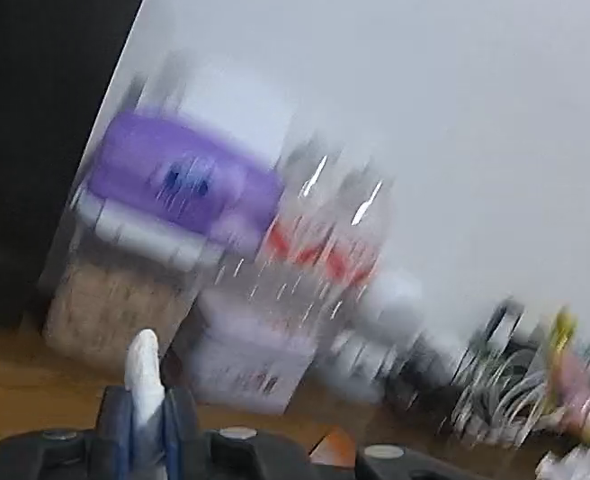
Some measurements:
<question>Assess if the surface at (588, 87) is at a larger distance from the camera than the surface at (192, 463). Return a boolean.</question>
<answer>True</answer>
<question>Who is nearer to the camera, the surface at (268, 257) or the surface at (478, 221)?</question>
<answer>The surface at (268, 257).</answer>
<question>What's the distance from my viewpoint to the surface at (268, 306)?</question>
<answer>63.3 cm.</answer>
<question>I want to know how far the surface at (48, 275) is from the surface at (588, 87).</question>
<answer>66.7 cm.</answer>
<question>Please determine how far apart the surface at (78, 62) and the surface at (478, 221) are.</question>
<answer>50.7 cm.</answer>
<question>What distance is there between the surface at (268, 306) and the surface at (192, 463)?</question>
<answer>53.2 cm.</answer>
<question>For the surface at (78, 62) and the surface at (48, 275), whose distance to the camera is larger?</question>
<answer>The surface at (48, 275).</answer>
